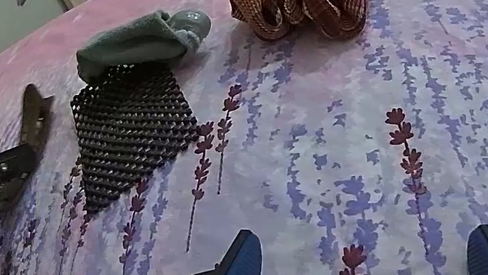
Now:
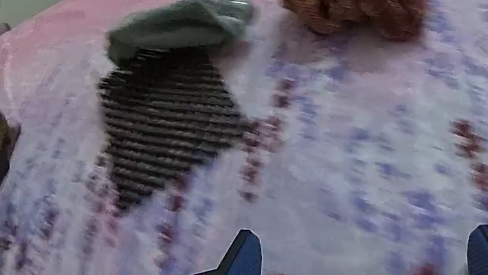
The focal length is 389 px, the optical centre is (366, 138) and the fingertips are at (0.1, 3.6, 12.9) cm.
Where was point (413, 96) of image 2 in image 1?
[350, 91]
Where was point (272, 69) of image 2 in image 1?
[224, 76]
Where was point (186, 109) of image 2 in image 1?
[149, 119]
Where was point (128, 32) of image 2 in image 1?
[94, 51]
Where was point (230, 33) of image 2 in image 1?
[185, 45]
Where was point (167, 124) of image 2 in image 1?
[133, 134]
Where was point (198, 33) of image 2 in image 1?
[159, 47]
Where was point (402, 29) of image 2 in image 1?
[341, 29]
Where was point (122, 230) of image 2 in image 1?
[92, 233]
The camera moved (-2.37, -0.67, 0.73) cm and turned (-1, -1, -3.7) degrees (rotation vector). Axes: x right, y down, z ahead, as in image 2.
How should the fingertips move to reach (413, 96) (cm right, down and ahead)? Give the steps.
Same point in image 1: (350, 91)
Lens distortion: small
Corrected for the turn = (350, 91) rotated by (1, 1, 3.7) degrees = (360, 83)
Shift in x = 360 - 413 = -53 px
Pixels from centre = 360 - 366 = -6 px
Depth = (focal length · move right - pixels from centre · move ahead) / shift = (389 · (-2.37) - (-6) · 0.73) / (-53) = (-921.93 - (-4.38)) / (-53) = -917.55 / (-53) = 17.3 cm
Right of the camera = (x - centre x) · depth / focal length = (413 - 366) · 17.3 / 389 = 2.1 cm
Down from the camera = (y - centre y) · depth / focal length = (96 - 138) · 17.3 / 389 = -1.9 cm
Offset = (right, down, depth) - fingertips = (2.1, -1.9, 17.3) - (0.1, 3.6, 12.9) = (2.0, -5.5, 4.4) cm
If I closed now, would that point be between the fingertips? no
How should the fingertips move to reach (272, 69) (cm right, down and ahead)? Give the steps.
Same point in image 1: (224, 76)
Lens distortion: too large to triangulate
Depth ≈ 19.9 cm
Right of the camera ≈ -5.0 cm
Down from the camera ≈ -3.6 cm
Offset = (right, down, depth) - fingertips = (-5.0, -3.6, 19.9) - (0.1, 3.6, 12.9) = (-5.1, -7.2, 7.0) cm
If I closed now, would that point be between the fingertips? no
